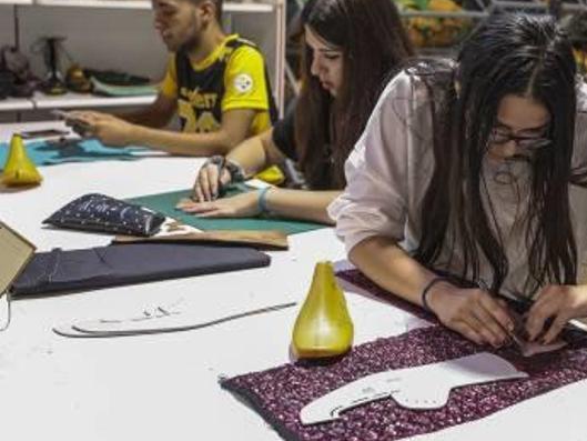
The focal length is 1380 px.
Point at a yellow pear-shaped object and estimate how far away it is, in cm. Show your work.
Pixel: (323, 319)
Opposite edges: (319, 357), (329, 262)
Apparent span = sqrt((329 - 319)^2 + (357 - 262)^2) = 96 px
Physical span: about 11.9 cm
Distance = focal length * physical span / apparent span = 1380 * 11.9 / 96 = 171.1 cm
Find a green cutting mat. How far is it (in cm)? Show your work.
Pixel: (221, 222)
Opposite edges: (125, 200), (323, 227)
Apparent span = sqrt((323 - 125)^2 + (227 - 200)^2) = 200 px
Physical span: about 34.3 cm
Distance = focal length * physical span / apparent span = 1380 * 34.3 / 200 = 236.7 cm
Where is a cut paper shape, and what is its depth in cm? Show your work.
Pixel: (164, 320)
Opposite edges: (56, 331), (293, 304)
Apparent span = sqrt((293 - 56)^2 + (331 - 304)^2) = 239 px
Physical span: about 31.5 cm
Distance = focal length * physical span / apparent span = 1380 * 31.5 / 239 = 181.9 cm
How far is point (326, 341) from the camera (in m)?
1.713
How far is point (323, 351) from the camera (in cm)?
170.4
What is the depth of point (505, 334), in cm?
178.0
